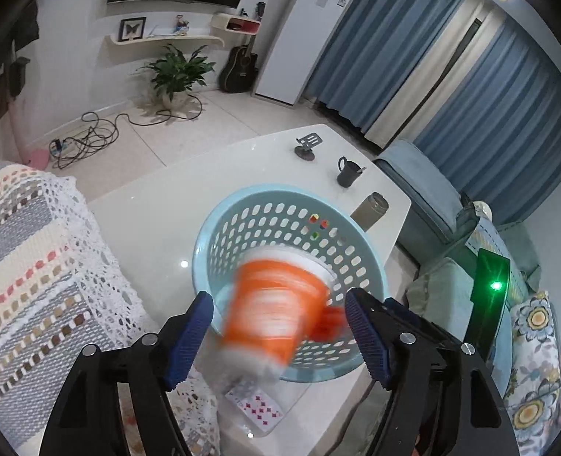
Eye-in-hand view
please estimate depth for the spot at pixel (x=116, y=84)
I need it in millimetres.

1062 millimetres

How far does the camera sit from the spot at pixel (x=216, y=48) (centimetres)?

149.6 centimetres

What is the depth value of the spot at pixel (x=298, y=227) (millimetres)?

390 millimetres

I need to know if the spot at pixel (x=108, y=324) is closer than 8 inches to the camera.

yes

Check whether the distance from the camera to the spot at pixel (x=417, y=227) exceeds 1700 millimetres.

no

